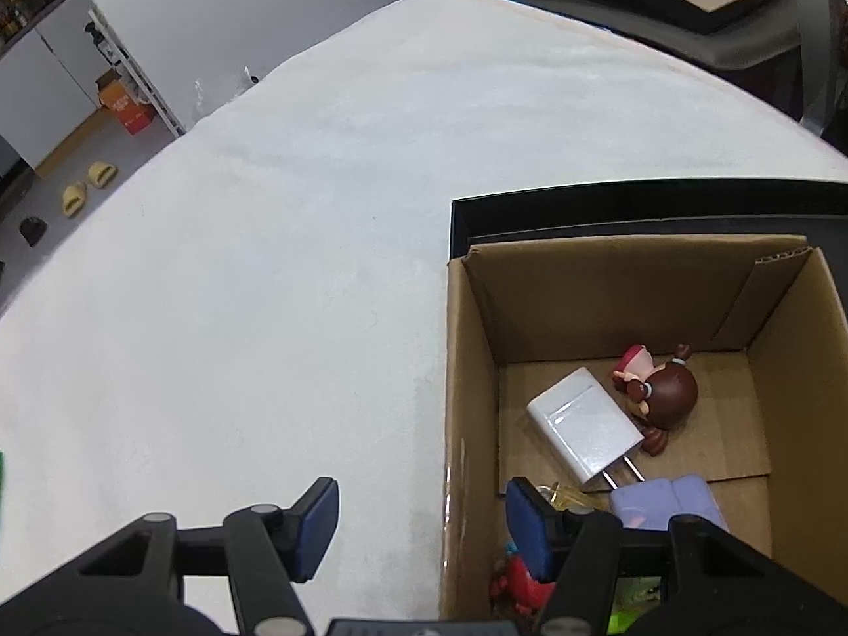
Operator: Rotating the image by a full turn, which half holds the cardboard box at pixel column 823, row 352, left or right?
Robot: right
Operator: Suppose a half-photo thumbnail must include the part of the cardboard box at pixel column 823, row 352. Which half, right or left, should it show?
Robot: right
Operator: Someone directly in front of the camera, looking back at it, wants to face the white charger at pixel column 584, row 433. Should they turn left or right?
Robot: left
